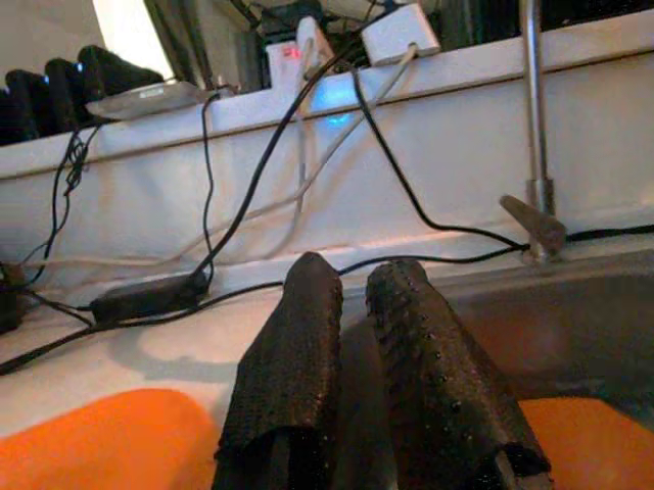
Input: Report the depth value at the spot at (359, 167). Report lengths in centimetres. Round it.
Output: 49 centimetres.
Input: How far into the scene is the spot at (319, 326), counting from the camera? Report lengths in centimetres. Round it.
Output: 7 centimetres.
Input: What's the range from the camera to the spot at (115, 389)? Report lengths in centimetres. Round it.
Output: 33 centimetres.
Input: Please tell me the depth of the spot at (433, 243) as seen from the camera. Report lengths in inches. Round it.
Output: 19 inches.
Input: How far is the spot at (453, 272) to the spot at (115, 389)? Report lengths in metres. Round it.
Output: 0.35 metres.
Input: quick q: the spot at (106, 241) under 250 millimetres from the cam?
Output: Nope.
